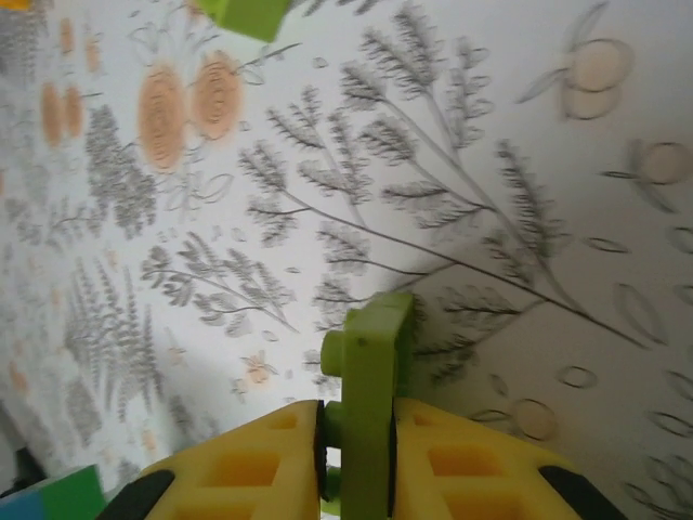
(1) What's the distance from my viewpoint to the spot at pixel x=295, y=196?
a) 5.0 in b) 2.5 in
Solution: a
(2) How distant is the spot at pixel x=5, y=348 from the spot at pixel x=270, y=339?
a) 18.8 in b) 9.5 in
Solution: a
(3) I'd like to know which is nearer the camera: the spot at pixel x=566, y=290 or the spot at pixel x=46, y=333.
a) the spot at pixel x=566, y=290 b) the spot at pixel x=46, y=333
Solution: a
